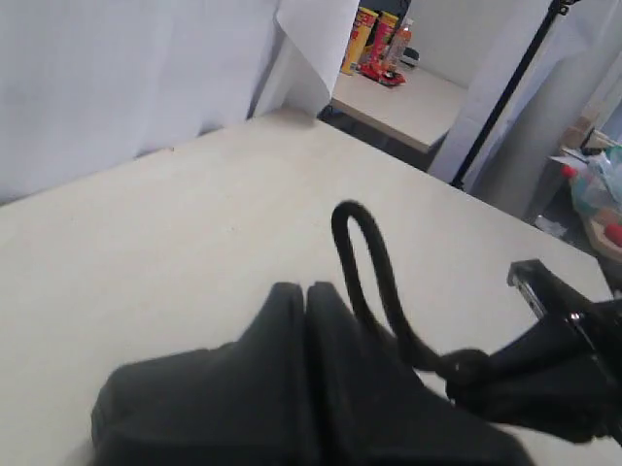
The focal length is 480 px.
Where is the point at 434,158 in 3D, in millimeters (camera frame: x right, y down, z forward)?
(315, -131, 1200)

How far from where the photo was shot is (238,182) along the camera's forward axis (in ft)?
2.17

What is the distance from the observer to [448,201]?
884 mm

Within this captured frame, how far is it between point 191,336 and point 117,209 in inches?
7.46

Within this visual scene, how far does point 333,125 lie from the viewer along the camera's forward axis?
1.30 meters

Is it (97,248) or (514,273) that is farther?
(97,248)

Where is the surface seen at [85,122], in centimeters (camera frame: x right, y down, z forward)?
(-22.7, -8.9, 48.9)

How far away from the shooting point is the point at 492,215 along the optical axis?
904mm

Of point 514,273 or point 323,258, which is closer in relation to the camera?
point 514,273

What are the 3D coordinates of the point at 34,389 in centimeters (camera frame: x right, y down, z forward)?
(-17.7, 11.5, 31.1)

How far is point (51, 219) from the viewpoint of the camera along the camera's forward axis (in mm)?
460

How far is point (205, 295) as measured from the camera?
17.45 inches

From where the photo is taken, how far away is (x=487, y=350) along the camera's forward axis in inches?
20.79

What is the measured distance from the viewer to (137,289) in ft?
1.38

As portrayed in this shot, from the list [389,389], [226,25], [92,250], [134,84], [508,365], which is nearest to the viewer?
[389,389]

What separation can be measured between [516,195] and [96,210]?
2414 millimetres

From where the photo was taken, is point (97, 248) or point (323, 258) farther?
point (323, 258)

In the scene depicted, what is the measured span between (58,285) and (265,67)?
554 mm

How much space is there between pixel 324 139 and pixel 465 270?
0.39 metres

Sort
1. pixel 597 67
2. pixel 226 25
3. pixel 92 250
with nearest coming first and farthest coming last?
pixel 92 250
pixel 226 25
pixel 597 67

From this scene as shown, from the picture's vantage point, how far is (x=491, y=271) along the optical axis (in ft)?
2.30

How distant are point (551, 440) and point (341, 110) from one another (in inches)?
37.99

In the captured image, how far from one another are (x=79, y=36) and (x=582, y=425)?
468 millimetres
